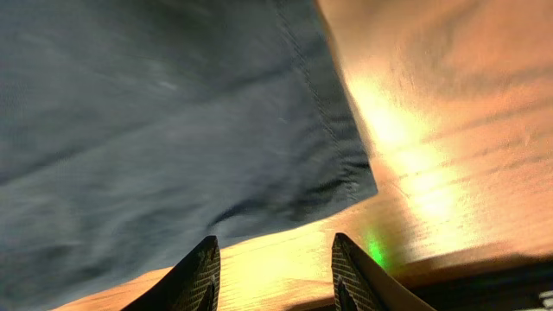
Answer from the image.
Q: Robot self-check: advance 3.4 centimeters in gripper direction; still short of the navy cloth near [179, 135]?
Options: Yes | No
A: Yes
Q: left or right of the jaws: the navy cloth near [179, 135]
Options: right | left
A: left
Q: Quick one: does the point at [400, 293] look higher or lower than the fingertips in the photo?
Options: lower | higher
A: lower
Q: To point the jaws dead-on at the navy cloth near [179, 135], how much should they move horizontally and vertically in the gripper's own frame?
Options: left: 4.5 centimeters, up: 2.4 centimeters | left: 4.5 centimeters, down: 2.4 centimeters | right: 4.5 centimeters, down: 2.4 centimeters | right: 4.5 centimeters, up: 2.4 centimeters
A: left: 4.5 centimeters, up: 2.4 centimeters
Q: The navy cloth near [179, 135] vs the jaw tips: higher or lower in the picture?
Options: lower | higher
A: higher
